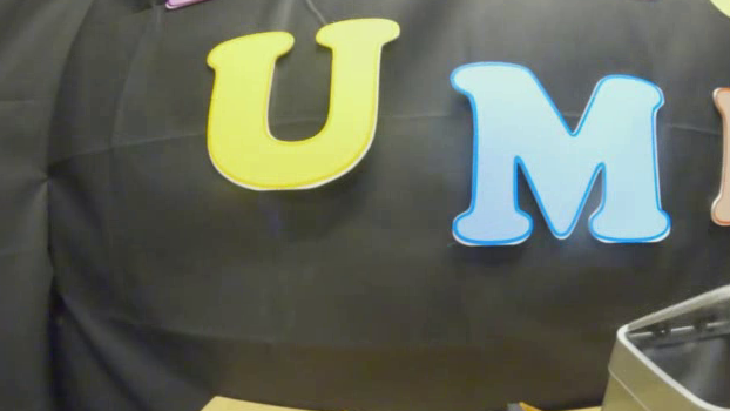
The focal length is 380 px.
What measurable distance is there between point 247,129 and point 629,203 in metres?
0.68

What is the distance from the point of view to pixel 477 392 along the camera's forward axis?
576mm

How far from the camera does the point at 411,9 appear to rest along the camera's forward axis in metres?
0.61

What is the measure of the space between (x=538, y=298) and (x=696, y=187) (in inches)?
16.99

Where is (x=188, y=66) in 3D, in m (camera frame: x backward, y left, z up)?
(-0.656, 0.365, 0.323)

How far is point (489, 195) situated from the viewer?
57.2 centimetres

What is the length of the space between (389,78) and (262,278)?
44.2 centimetres

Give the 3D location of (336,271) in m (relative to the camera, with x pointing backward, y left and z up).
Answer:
(-0.609, 0.049, -0.122)

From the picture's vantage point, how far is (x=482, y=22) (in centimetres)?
59.4

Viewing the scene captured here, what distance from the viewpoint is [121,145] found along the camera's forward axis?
2.194 feet

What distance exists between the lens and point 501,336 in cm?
57.2

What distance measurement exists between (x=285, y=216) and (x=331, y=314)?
7.89 inches

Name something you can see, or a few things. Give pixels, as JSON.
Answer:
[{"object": "bin", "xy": [710, 391]}]

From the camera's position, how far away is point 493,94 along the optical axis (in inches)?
22.69

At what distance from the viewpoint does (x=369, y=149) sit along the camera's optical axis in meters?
0.61
